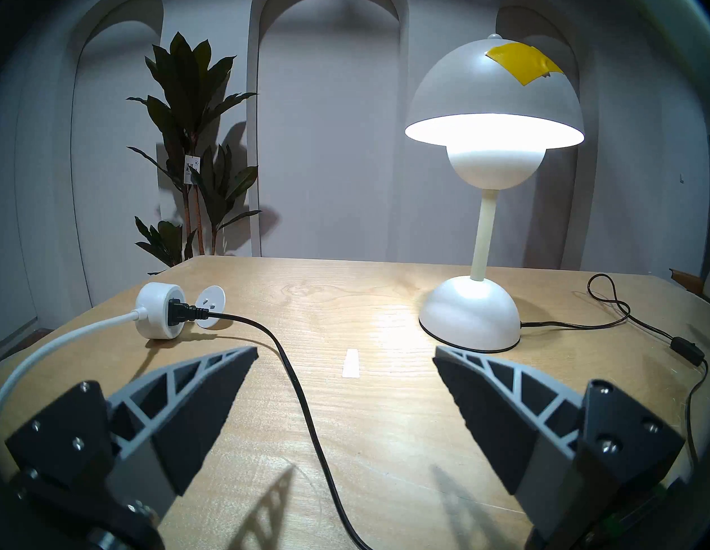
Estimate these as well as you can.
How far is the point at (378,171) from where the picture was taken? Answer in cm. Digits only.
160.5
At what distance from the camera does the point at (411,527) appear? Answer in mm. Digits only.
120
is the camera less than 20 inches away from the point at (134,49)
no
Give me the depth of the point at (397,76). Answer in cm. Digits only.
146.2
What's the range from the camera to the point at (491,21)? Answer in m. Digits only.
1.232
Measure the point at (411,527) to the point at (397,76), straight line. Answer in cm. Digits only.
186.4
